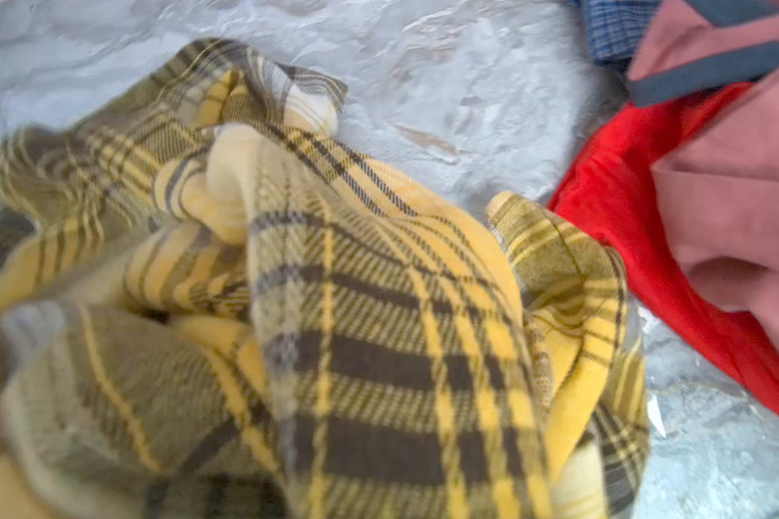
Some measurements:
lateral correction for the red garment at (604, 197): right
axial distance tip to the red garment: 15.1 centimetres
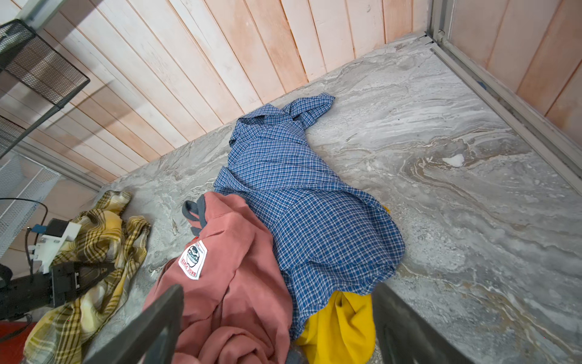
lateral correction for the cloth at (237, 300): left
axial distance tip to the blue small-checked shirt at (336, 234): 11.8 centimetres
